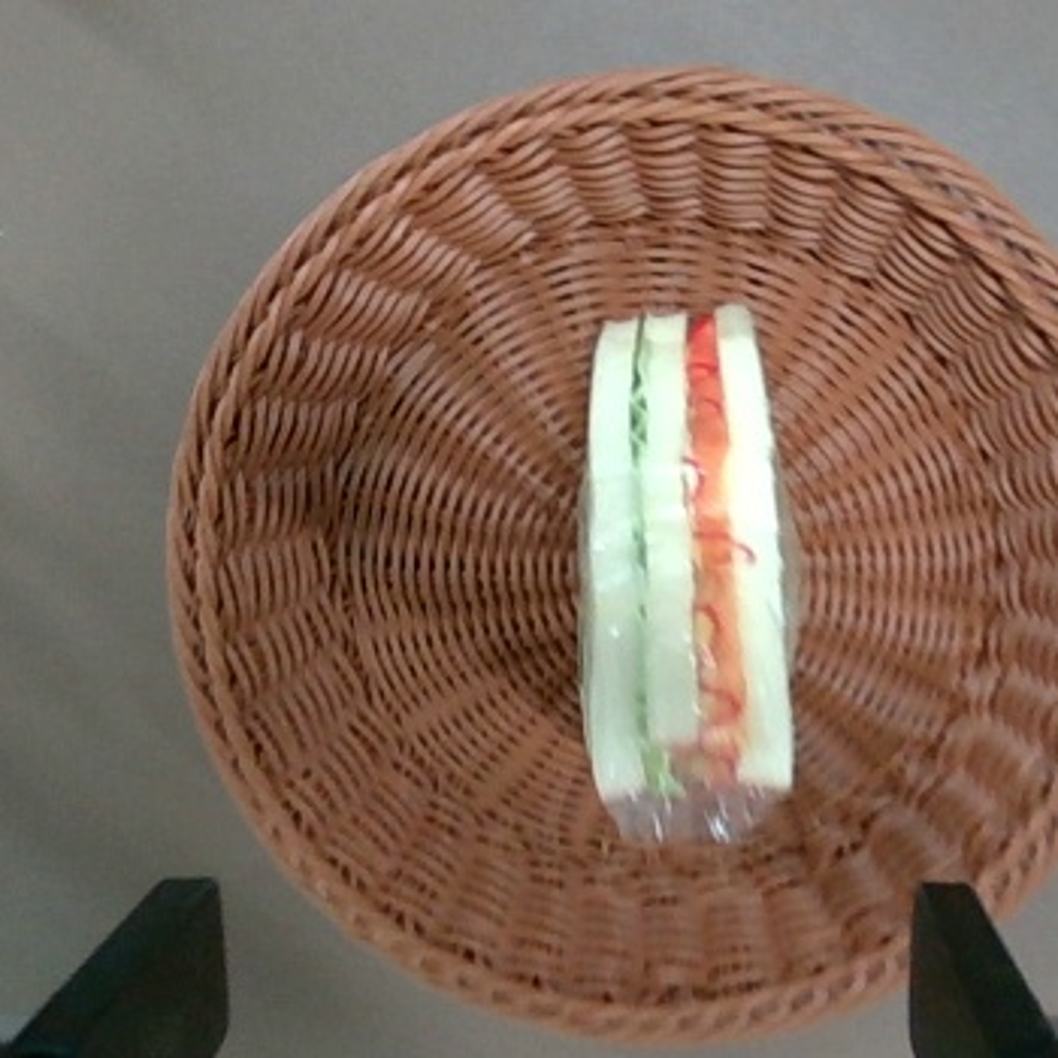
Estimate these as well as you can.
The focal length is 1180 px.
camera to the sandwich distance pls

30.2 centimetres, roughly.

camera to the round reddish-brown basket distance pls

37.8 centimetres, roughly.

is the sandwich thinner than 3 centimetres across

No

